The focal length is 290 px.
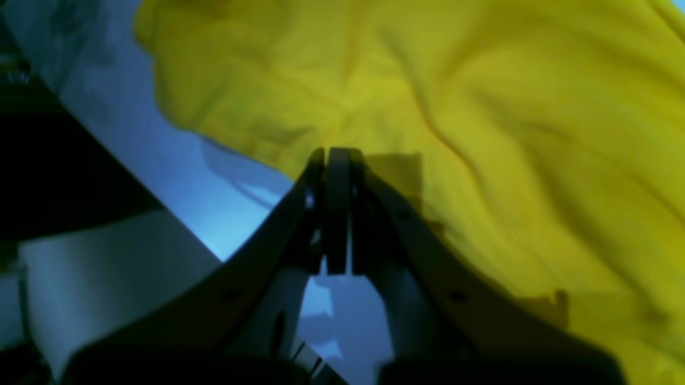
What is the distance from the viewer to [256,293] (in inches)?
2.28

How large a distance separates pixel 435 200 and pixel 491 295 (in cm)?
10.5

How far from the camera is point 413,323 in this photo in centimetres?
6.8

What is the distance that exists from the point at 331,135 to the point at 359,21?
0.064 metres

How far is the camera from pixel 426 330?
2.44 inches

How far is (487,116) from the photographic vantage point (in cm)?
14.9

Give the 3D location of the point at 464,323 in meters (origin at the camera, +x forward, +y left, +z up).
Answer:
(0.051, -0.021, -0.023)

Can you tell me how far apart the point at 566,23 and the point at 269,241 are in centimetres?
15.5

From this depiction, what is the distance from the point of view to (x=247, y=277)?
6.1cm

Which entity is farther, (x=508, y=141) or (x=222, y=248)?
(x=222, y=248)

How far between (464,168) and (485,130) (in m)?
0.022

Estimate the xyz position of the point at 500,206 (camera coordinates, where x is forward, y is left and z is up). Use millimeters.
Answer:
(152, -82, -7)

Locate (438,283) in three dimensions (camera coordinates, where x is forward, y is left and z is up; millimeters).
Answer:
(60, -19, -19)

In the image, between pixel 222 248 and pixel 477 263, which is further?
pixel 222 248

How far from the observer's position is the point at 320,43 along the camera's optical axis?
0.577 ft

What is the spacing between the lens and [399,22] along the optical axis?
15.1 cm

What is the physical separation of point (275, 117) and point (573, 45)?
0.529ft

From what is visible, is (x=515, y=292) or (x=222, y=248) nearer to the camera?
(x=515, y=292)

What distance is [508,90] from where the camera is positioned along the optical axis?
14.3cm

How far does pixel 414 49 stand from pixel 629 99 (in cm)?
9.7

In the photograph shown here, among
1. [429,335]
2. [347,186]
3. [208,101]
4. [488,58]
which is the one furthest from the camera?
[208,101]

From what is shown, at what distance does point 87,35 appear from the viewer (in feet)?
0.921

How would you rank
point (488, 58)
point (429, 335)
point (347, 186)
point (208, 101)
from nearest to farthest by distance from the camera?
1. point (429, 335)
2. point (347, 186)
3. point (488, 58)
4. point (208, 101)
